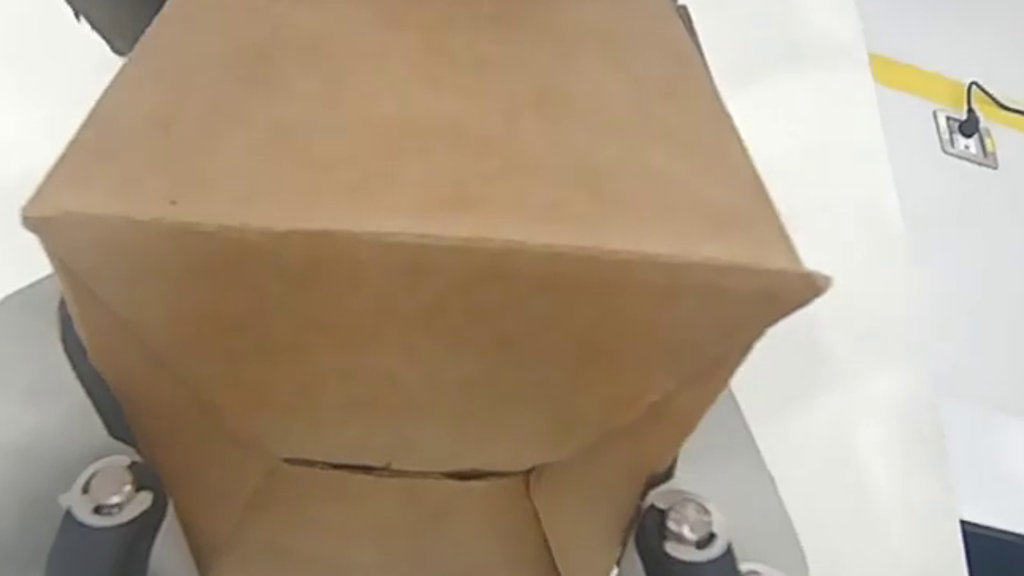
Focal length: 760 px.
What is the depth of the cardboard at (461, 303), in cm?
8.1
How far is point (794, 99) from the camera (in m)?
0.44
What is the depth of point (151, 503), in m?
0.09
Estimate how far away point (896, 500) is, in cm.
31.6
